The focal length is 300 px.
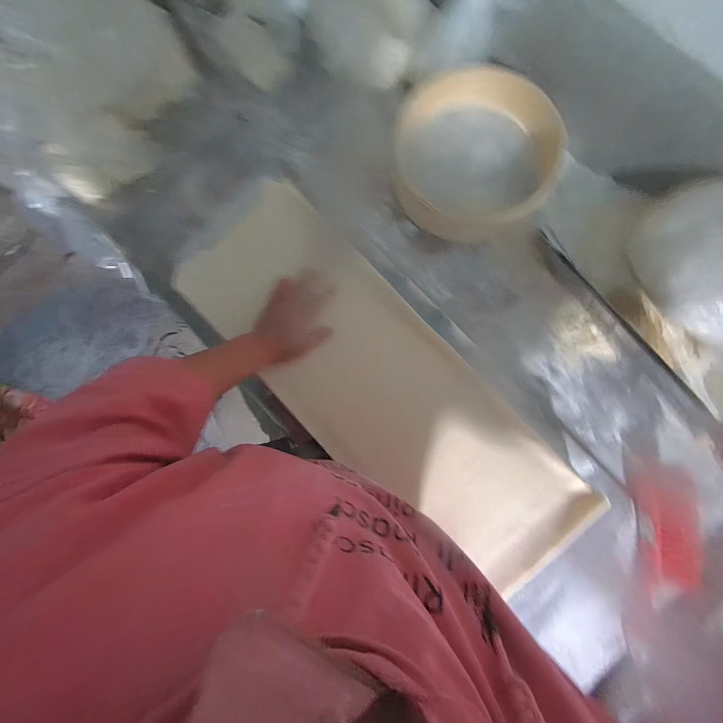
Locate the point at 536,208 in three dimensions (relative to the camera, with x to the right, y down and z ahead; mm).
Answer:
(326, -284, 566)

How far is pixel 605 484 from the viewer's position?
0.534 m

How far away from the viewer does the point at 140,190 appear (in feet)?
2.026

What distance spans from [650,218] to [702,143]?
10.5 cm

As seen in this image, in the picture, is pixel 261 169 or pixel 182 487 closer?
pixel 182 487

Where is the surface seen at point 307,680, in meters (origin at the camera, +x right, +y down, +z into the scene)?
(-0.021, 0.122, 0.117)

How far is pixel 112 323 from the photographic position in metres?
1.527

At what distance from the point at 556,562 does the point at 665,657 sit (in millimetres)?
177

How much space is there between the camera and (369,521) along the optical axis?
25.8 centimetres

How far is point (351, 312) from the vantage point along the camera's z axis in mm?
489

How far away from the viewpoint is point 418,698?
134 mm

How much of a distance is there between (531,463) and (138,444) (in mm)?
500

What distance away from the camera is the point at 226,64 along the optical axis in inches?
24.32

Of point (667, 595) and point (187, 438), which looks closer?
point (187, 438)

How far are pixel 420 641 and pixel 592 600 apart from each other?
58.9 centimetres

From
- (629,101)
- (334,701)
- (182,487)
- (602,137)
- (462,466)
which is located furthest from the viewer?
(602,137)

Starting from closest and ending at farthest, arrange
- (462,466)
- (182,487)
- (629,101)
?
(182,487), (462,466), (629,101)

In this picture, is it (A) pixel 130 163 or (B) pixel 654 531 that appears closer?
(B) pixel 654 531

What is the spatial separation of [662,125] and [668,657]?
0.849 meters

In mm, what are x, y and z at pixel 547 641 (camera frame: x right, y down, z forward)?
(314, 472, 514)

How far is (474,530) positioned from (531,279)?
46.0 cm

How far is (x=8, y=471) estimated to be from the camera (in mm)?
196

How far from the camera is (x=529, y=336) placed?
58.3 centimetres
